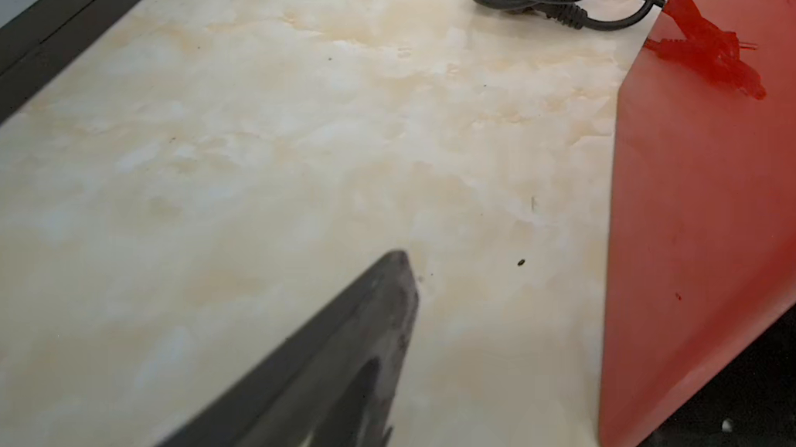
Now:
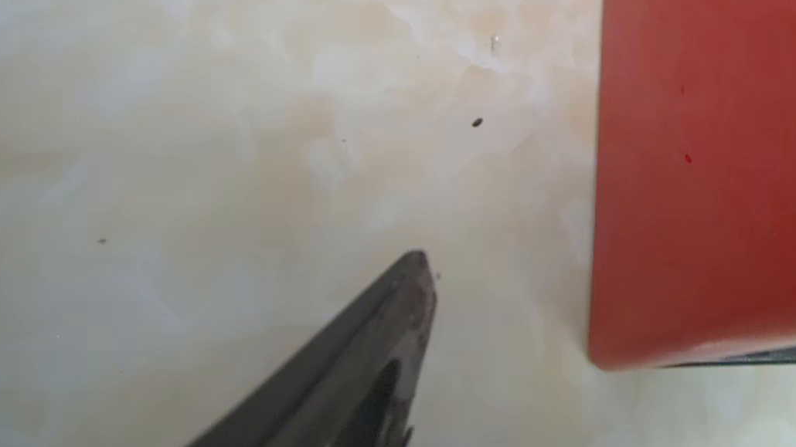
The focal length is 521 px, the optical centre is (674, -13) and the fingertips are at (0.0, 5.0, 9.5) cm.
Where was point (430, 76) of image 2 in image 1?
[489, 227]
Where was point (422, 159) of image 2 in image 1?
[483, 288]
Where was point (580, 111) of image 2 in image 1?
[595, 255]
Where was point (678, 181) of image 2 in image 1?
[671, 313]
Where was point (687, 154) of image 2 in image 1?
[678, 292]
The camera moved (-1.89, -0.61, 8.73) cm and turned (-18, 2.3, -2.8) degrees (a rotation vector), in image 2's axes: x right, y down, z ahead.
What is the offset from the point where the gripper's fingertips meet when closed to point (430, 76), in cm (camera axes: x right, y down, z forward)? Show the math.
Same point in image 1: (489, 227)
Lens distortion: small
With the camera's turn undone = (489, 227) rotated by (18, -2.3, 2.8) degrees = (475, 42)
Disparity in x = 475 - 430 = 45 px
Pixels from centre = 475 - 674 = -199 px
Depth = (focal length * move right - pixels from centre * move ahead) / disparity = (521 * (-1.89) - (-199) * 8.73) / 45 = (-984.69 - (-1737.27)) / 45 = 752.58 / 45 = 16.7 cm
Right of the camera ~ -7.9 cm
Down from the camera ~ 2.7 cm
Offset = (right, down, depth) - fingertips = (-7.9, 2.7, 16.7) - (0.0, 5.0, 9.5) = (-7.9, -2.3, 7.2) cm
Between the fingers? no
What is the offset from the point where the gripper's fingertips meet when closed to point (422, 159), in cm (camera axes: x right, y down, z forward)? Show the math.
Same point in image 1: (483, 288)
Lens distortion: small, but non-square pixels can throw off triangulation
Depth ~ 15.8 cm
Right of the camera ~ -7.7 cm
Down from the camera ~ 4.9 cm
Offset = (right, down, depth) - fingertips = (-7.7, 4.9, 15.8) - (0.0, 5.0, 9.5) = (-7.7, -0.1, 6.3) cm
Between the fingers? no
